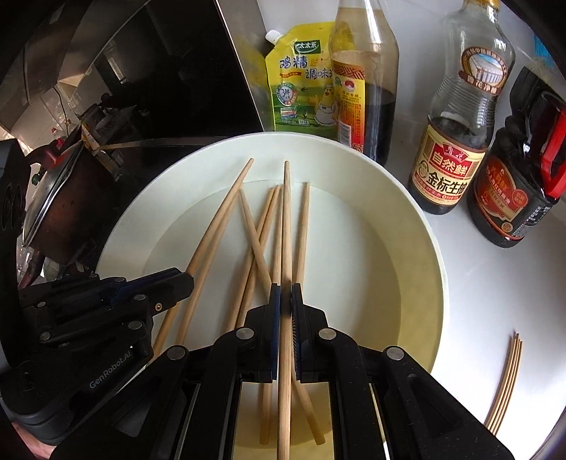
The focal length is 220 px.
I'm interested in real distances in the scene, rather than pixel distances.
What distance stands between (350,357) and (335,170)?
0.155 meters

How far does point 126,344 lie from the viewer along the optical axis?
0.208ft

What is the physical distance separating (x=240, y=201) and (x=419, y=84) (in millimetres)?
276

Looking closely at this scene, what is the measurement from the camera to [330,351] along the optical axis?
0.071 meters

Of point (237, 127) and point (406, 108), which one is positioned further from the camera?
point (237, 127)

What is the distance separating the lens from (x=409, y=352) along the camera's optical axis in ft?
0.358

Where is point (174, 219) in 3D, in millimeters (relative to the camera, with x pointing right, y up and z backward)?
(-130, 25, -232)

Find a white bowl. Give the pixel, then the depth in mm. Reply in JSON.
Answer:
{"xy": [417, 219], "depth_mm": 119}

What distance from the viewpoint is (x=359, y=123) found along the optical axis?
0.582 feet

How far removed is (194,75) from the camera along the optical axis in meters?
0.221

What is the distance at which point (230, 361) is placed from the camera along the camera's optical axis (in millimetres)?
64

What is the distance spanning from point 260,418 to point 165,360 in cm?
11.4

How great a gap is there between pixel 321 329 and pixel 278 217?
0.135 metres

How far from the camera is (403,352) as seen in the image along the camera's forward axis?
0.209 feet

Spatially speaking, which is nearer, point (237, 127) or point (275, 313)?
point (275, 313)

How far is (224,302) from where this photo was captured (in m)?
0.177

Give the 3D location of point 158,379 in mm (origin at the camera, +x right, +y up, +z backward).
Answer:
(-43, -47, -53)

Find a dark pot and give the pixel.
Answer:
(60, 205)

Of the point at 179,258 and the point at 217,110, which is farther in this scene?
the point at 217,110

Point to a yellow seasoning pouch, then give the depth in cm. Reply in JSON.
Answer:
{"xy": [301, 81], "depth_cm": 23.8}
